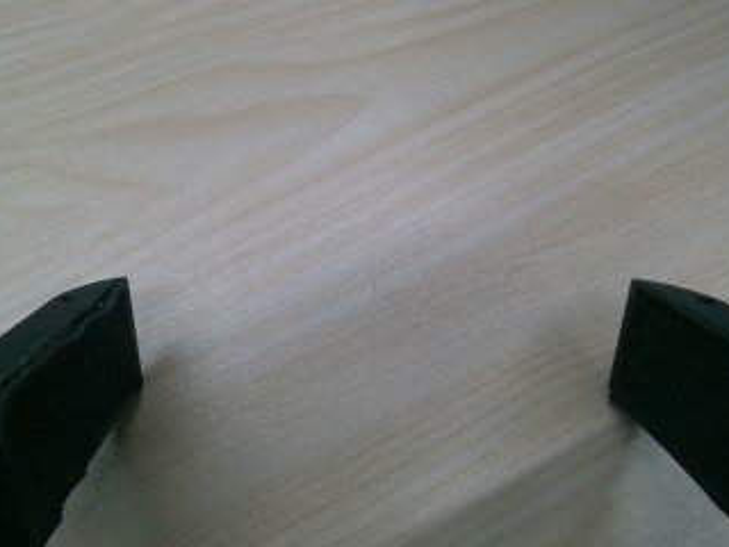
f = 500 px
Q: From this vantage point, how far off is point (126, 131)?
A: Roughly 12.2 cm
Q: Tell me the distance between point (276, 222) and point (19, 409).
A: Roughly 6.7 cm
Q: Please determine how far apart point (110, 158) and point (126, 131) are.
A: Roughly 0.9 cm
Q: Of point (19, 409) and point (110, 158), which sits deeper in the scene?
A: Point (110, 158)
Q: what depth is point (183, 409) at
A: Roughly 9.3 cm
Q: Measure the straight-line distance from point (340, 456) to point (534, 313).
A: Roughly 4.9 cm
